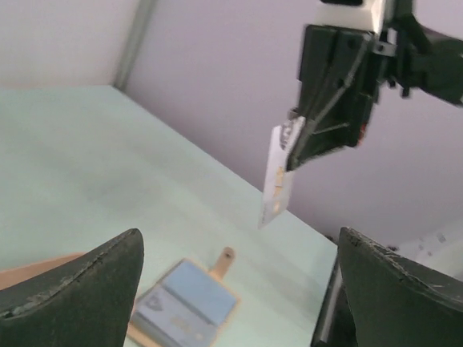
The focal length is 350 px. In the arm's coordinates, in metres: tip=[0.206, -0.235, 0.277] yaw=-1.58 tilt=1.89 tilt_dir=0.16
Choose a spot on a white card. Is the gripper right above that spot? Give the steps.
White card: pixel (278, 183)
Where the gripper would land: below the image
Gap right in the image ≈ 0.046 m
Gap up in the image ≈ 0.125 m
Image right, in the arm's axes = (cos(yaw), sin(yaw)) = (cos(-1.58), sin(-1.58)) = (-0.009, -1.000)
Image up, in the arm's axes = (-sin(yaw), cos(yaw)) = (1.000, -0.009)
Move = gap right * image right + gap up * image up = 0.046 * (-0.009, -1.000) + 0.125 * (1.000, -0.009) = (0.125, -0.047) m
Goal = tip + move = (0.206, -0.235) + (0.125, -0.047) = (0.331, -0.282) m
Distance to move = sqrt(0.125^2 + (-0.047)^2) = 0.134 m
Lined up (within 0.02 m)? 0.134 >= 0.02, so no
